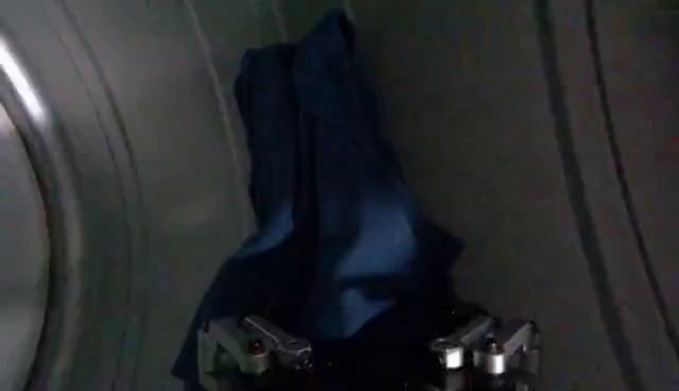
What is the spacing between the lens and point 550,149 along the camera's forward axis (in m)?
0.168

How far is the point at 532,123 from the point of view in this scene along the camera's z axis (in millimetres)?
170

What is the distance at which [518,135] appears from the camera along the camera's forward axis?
173 millimetres

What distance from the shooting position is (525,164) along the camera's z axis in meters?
0.175

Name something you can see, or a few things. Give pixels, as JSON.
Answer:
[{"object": "clothes", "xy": [329, 224]}, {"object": "grey drum wall", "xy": [509, 159]}]
